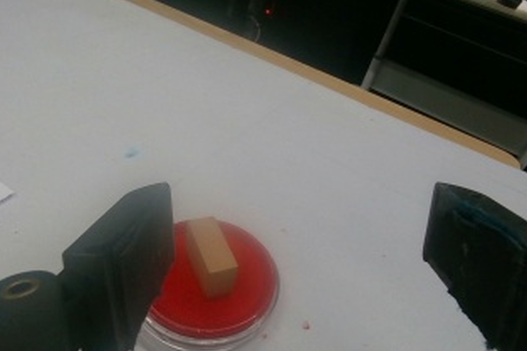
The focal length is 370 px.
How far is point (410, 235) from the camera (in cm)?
28.6
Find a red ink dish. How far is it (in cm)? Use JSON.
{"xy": [198, 324], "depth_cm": 17.3}
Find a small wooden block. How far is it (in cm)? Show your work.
Position in the image: (213, 261)
Edge pixels: (198, 221), (225, 293)
Apparent size = √((225 - 198)² + (293 - 221)²) = 77 px
Real size ≈ 4.0 cm
Depth = focal length × real size / apparent size = 370 × 4.0 / 77 = 19.2 cm
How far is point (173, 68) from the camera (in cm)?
40.6
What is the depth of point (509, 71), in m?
1.377
